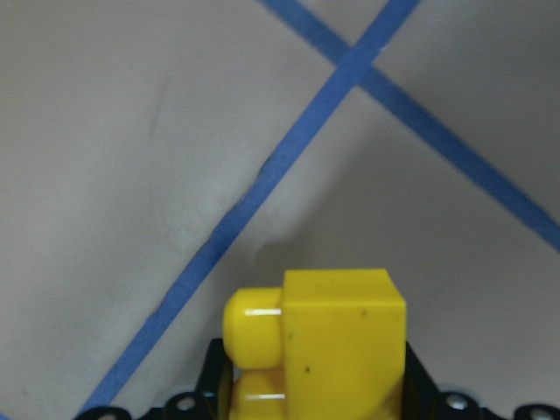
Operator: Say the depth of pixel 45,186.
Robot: 0.179 m.
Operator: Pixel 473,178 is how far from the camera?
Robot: 0.175 m.
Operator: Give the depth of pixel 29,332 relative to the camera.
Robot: 0.192 m.
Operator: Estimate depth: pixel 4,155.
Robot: 0.176 m.
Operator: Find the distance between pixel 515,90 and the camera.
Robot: 0.168 m.
